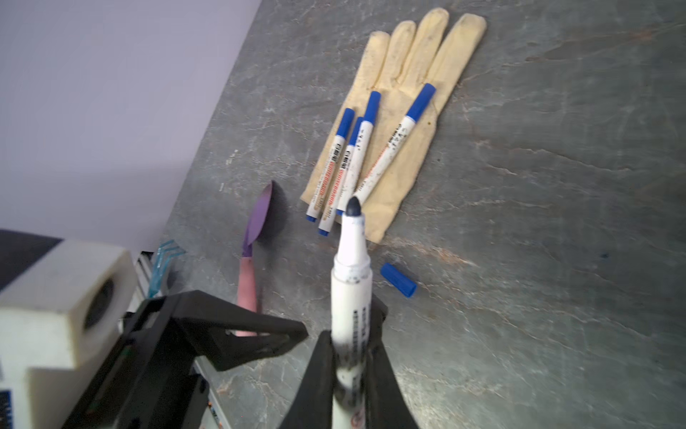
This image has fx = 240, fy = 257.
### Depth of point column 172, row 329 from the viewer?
The camera is 15.0 centimeters from point column 172, row 329.

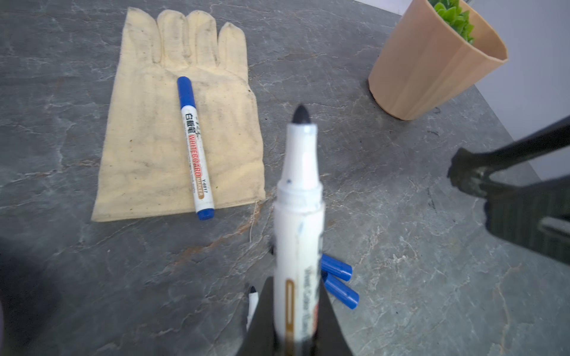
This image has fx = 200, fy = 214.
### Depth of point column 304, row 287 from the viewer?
The camera is 5.3 centimeters from point column 304, row 287.

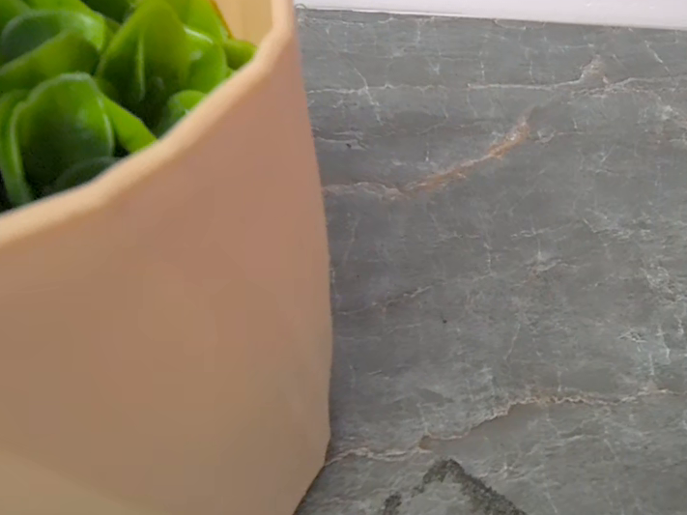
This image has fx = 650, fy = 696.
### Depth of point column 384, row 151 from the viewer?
The camera is 30.5 centimeters from point column 384, row 151.

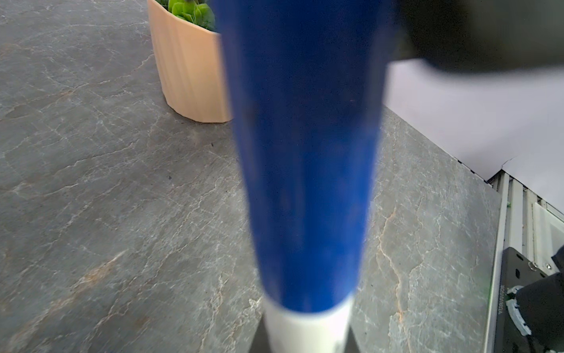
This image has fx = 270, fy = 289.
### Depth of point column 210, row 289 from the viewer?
The camera is 23.4 centimeters from point column 210, row 289.

